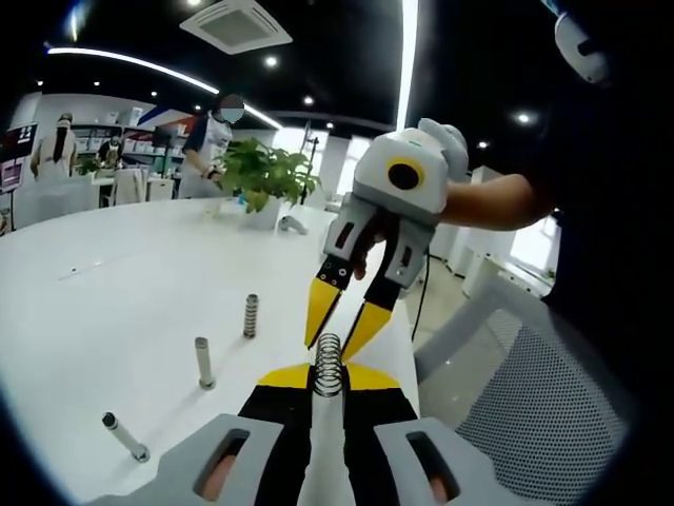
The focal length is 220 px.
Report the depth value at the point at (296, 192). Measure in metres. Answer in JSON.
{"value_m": 0.80}
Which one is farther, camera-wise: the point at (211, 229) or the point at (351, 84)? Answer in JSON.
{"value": "point at (351, 84)"}
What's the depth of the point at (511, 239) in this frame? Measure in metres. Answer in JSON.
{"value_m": 3.39}
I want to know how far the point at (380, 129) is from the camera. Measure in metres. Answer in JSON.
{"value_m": 4.10}
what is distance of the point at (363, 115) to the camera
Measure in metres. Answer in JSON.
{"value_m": 3.87}
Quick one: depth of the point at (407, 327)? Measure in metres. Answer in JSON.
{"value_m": 0.37}
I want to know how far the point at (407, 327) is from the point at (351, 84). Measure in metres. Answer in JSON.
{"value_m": 3.99}
